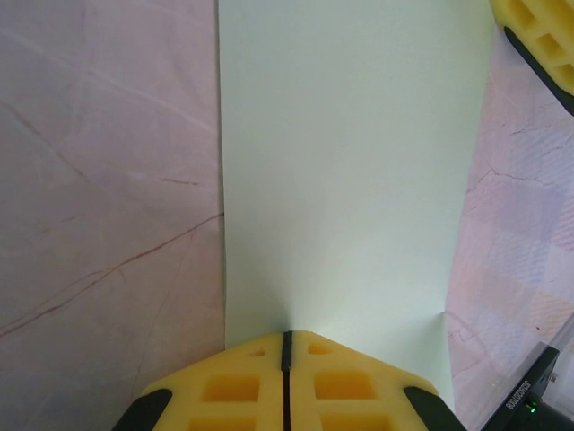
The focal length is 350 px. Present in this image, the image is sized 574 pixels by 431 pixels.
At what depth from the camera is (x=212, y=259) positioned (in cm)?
7.0

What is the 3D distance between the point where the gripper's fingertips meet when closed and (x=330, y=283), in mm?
21

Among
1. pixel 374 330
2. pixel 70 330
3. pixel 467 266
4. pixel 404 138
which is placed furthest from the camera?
pixel 467 266

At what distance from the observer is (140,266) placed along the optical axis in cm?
6.2

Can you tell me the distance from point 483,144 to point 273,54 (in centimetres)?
10.1

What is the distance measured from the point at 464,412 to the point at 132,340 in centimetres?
26.0

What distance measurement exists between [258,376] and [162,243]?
0.031 meters

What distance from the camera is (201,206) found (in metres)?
0.065

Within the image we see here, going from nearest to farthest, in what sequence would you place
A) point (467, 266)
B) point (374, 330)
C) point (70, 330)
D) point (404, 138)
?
point (70, 330), point (404, 138), point (374, 330), point (467, 266)

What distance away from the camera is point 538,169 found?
17.8cm

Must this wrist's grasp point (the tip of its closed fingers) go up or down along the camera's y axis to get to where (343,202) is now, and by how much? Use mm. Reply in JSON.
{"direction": "up", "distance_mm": 39}

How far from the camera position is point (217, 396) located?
0.070 metres

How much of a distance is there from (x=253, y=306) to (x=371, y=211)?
0.042 metres

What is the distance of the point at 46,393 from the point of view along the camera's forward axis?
58mm

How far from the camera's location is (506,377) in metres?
0.297

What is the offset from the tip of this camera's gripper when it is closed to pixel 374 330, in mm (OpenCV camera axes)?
(31, 4, 29)

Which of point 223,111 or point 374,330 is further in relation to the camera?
point 374,330

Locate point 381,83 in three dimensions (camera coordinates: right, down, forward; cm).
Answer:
(2.4, -3.2, 8.5)

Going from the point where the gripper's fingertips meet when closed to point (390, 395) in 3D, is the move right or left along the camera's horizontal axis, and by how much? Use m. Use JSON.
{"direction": "right", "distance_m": 0.018}

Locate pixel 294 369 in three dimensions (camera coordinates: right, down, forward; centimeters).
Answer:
(0.2, 3.0, 6.9)

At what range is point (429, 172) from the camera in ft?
0.364

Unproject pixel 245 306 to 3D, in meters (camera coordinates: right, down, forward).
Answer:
(-0.008, 0.020, 0.080)

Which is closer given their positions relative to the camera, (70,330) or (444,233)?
(70,330)

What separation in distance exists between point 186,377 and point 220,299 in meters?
0.016

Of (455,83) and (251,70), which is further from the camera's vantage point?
(455,83)

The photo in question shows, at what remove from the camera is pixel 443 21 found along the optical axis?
3.64 inches
